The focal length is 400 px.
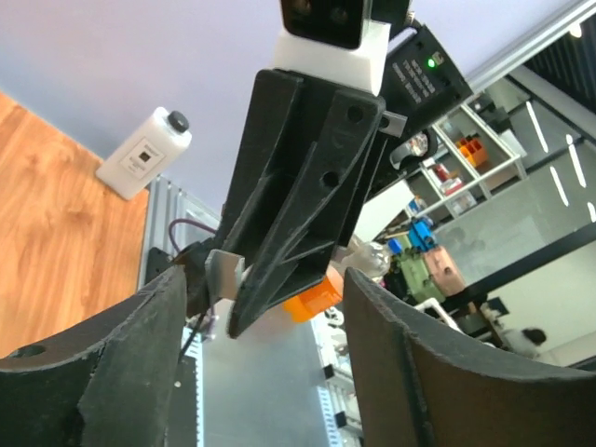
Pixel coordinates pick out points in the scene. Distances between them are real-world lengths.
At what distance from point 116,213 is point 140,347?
0.635 m

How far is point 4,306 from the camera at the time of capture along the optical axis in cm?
41.9

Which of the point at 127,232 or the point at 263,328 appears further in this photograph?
the point at 263,328

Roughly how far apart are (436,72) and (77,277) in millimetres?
496

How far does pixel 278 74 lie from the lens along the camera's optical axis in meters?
0.191

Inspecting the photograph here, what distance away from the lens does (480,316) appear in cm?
397.1

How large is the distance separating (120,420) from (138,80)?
0.715 meters

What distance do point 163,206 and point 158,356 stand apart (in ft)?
2.352

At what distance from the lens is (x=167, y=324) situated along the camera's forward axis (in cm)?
11.0

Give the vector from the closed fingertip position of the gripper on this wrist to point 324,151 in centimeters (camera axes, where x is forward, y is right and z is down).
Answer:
(3.8, 2.5, -5.2)

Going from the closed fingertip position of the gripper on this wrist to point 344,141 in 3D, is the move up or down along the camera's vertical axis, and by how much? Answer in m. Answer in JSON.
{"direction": "up", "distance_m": 0.056}

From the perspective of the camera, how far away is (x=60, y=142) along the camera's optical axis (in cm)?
64.1

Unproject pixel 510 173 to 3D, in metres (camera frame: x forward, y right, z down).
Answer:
(4.235, 2.143, -0.504)

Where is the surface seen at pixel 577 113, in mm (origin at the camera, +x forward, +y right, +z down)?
(4122, 2719, -1077)

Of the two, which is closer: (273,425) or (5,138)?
(5,138)

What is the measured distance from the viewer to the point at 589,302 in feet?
12.403

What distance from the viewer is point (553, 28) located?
2.488 feet

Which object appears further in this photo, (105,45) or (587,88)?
(587,88)

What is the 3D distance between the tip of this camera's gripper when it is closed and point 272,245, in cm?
2.7

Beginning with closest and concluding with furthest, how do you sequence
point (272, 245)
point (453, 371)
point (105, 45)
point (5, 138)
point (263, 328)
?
point (453, 371) → point (272, 245) → point (5, 138) → point (105, 45) → point (263, 328)

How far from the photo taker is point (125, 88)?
2.249 ft

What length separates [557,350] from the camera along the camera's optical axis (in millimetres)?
3853

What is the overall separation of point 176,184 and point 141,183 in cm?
17.9

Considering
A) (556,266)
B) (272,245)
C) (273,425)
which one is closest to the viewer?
(272,245)

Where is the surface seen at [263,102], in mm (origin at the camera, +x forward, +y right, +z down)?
(192, -17, -58)

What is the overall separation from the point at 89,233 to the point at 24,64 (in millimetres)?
307

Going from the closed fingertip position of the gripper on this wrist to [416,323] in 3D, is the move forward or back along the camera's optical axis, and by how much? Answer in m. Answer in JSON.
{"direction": "back", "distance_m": 0.055}
